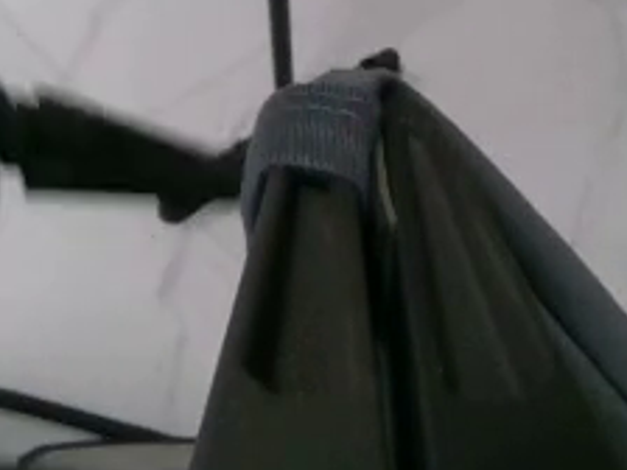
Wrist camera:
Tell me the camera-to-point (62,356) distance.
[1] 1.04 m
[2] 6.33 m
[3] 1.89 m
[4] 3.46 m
1
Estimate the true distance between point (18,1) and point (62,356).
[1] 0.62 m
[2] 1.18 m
1
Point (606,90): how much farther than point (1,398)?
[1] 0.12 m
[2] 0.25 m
2
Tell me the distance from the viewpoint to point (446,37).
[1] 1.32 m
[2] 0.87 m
1
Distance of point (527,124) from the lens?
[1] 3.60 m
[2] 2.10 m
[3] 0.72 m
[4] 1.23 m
4
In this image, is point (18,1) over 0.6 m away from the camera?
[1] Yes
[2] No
1
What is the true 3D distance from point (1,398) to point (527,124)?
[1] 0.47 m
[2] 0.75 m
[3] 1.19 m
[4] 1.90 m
2
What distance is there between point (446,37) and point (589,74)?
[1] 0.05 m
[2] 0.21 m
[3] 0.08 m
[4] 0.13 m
2
